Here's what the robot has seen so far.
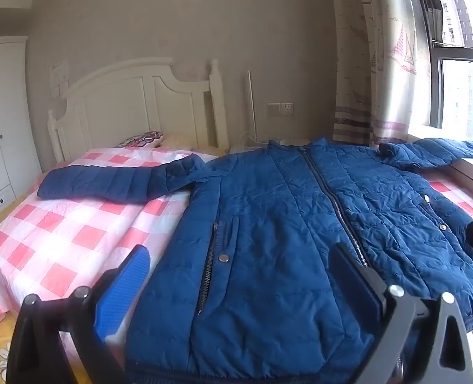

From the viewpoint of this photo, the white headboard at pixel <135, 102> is 1.202m away.
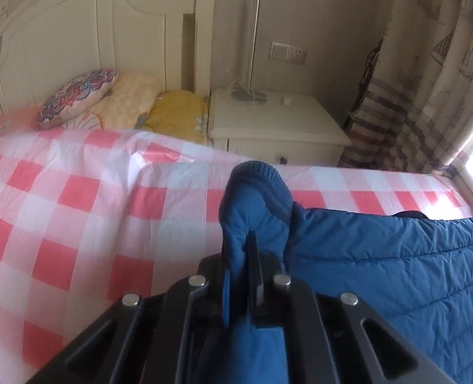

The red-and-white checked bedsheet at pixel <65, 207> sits 0.219m from the camera.
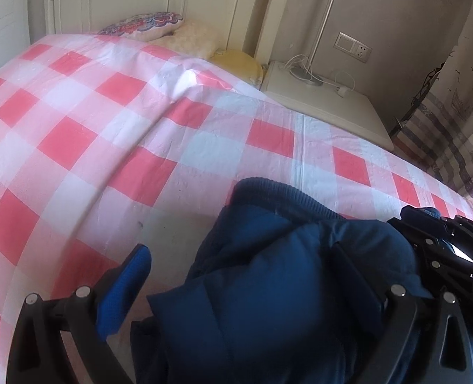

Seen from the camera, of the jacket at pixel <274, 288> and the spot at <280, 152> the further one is the spot at <280, 152>.
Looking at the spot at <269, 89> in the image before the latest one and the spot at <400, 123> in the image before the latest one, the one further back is the spot at <269, 89> in the image before the latest one.
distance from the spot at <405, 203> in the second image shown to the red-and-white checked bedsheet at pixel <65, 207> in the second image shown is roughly 0.550m
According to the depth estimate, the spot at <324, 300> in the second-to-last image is 0.068m from the camera.
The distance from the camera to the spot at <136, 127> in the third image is 0.221m.
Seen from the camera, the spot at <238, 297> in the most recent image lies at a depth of 0.083m.
